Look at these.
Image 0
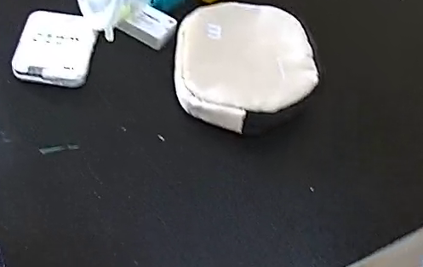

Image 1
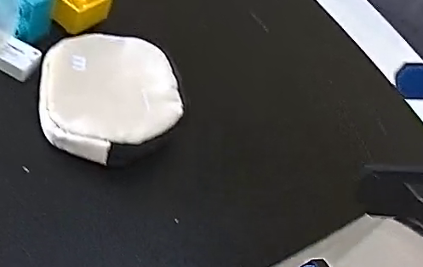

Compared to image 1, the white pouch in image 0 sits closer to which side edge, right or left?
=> Right
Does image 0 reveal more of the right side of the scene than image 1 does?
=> No
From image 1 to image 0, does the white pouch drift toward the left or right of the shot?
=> Right
